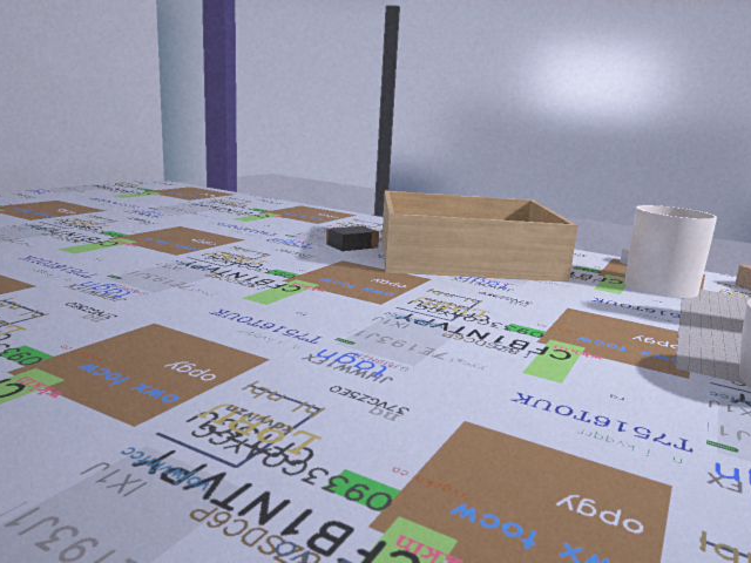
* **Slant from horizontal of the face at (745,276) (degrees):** 90
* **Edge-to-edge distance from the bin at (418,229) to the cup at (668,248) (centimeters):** 7.0
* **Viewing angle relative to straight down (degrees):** 74
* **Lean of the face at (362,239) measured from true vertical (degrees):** 1
